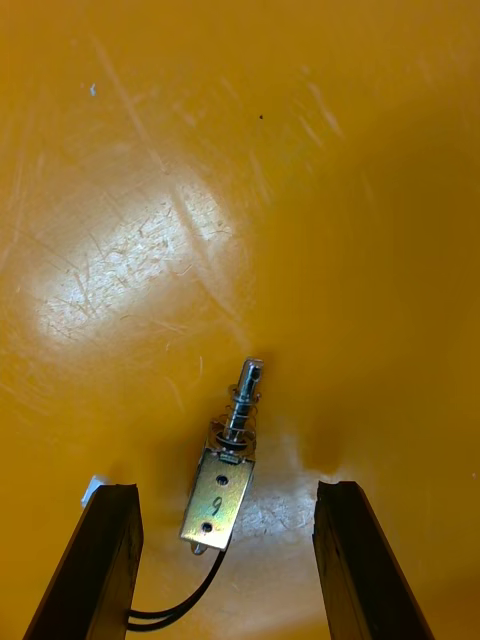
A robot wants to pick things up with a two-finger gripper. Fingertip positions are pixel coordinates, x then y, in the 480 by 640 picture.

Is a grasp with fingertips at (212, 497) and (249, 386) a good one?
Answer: No

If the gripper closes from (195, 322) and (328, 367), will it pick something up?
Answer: No

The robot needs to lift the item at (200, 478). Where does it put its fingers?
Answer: [[167, 425], [293, 463]]

